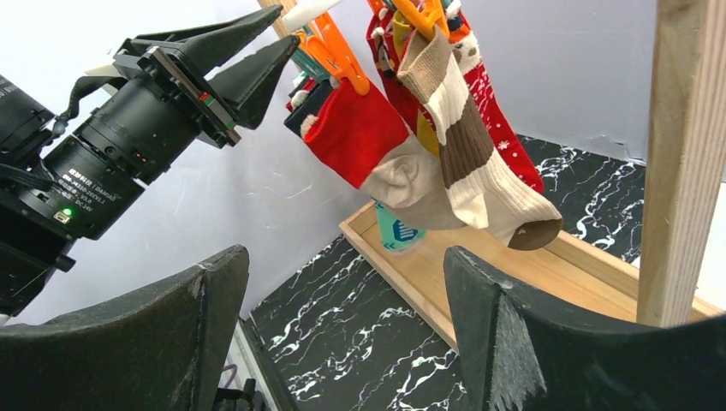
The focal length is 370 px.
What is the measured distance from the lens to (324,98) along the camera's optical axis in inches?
11.91

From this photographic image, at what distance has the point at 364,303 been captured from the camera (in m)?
0.679

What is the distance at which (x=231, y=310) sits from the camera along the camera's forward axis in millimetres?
128

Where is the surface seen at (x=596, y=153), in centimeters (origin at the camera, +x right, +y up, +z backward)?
(44.6, 10.7, -70.6)

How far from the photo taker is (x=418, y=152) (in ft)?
1.130

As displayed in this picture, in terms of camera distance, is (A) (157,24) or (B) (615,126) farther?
(B) (615,126)

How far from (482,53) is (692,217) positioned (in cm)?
66.8

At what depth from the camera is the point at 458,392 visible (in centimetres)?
50.6

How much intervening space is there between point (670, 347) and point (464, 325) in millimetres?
78

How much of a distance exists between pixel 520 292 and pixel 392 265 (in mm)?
622

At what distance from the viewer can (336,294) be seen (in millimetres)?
724

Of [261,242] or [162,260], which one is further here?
[261,242]

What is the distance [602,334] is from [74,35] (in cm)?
67.3

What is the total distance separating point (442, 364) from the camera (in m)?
0.541

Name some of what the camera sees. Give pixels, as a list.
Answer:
- hanging socks (446, 128)

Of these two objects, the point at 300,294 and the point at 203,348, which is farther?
the point at 300,294

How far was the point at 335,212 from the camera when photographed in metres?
0.831

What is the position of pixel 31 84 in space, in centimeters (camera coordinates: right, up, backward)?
(-45.2, 17.0, -49.9)
